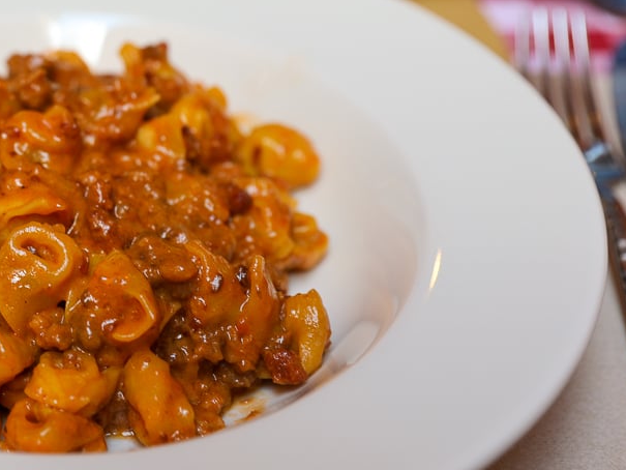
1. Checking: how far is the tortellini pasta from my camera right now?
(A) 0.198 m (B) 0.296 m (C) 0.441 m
C
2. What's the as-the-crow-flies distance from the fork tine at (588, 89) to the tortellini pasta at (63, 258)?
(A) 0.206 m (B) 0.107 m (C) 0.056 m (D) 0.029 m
A
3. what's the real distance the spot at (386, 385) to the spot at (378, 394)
0.004 m
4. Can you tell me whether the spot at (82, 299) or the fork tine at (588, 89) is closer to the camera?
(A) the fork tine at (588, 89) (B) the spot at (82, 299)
B
